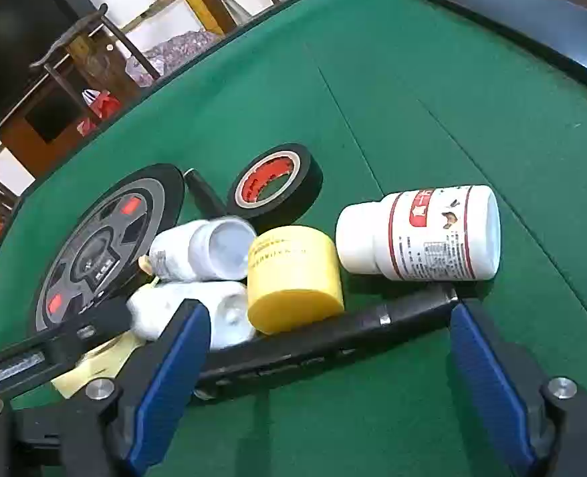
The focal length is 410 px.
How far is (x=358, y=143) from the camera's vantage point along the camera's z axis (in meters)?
0.255

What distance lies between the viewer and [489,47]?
246 mm

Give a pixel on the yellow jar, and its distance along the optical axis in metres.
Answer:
(294,272), 0.161 metres

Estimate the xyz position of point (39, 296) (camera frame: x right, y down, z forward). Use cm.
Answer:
(-27.7, 7.0, 38.4)

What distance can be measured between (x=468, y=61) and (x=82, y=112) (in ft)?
8.267

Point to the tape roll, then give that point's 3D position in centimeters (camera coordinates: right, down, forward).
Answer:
[277, 182], at (-1.0, -3.4, 25.1)

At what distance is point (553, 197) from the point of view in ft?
0.506

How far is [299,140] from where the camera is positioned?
296mm

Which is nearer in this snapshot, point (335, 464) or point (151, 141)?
point (335, 464)

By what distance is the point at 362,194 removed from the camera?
0.733 feet

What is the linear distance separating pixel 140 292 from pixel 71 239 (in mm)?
265

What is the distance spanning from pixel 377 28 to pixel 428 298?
12.31 inches

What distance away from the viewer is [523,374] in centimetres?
7.6

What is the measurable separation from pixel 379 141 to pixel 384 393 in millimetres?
156

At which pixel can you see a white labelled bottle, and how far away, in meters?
(421, 235), 0.143 meters

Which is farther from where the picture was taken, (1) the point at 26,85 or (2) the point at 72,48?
(1) the point at 26,85

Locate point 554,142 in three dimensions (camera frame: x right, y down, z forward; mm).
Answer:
(129, -45, 170)

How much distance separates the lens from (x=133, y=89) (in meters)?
1.531

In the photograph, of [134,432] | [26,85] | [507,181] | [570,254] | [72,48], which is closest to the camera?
[134,432]

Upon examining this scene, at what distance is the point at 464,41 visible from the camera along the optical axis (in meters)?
0.267

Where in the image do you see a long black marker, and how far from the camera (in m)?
[321, 345], 0.155 m
